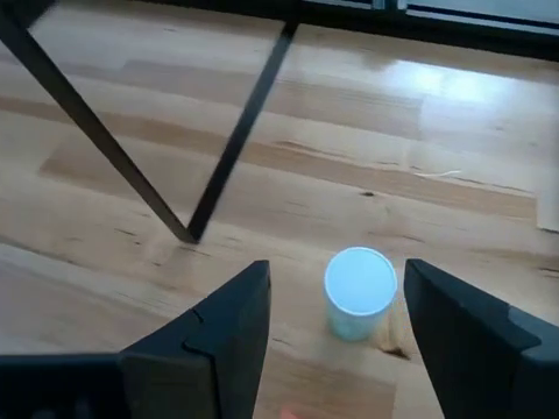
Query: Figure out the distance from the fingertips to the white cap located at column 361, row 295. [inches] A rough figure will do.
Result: I estimate 1 in.
